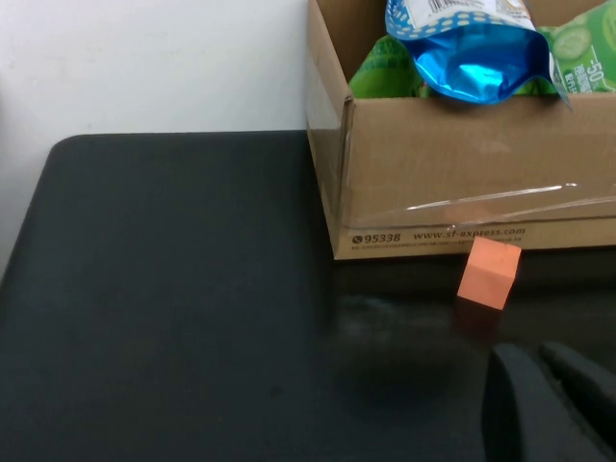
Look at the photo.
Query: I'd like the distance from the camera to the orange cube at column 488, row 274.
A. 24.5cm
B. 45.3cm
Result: B. 45.3cm
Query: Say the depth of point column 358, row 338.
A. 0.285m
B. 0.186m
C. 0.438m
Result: C. 0.438m
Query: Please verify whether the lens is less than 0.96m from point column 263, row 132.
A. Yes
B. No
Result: A. Yes
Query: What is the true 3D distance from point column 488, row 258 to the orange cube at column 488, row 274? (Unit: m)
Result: 0.015m
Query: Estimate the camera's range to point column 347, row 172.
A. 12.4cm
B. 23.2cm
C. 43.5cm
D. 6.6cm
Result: C. 43.5cm
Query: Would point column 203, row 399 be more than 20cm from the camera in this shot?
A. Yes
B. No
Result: A. Yes
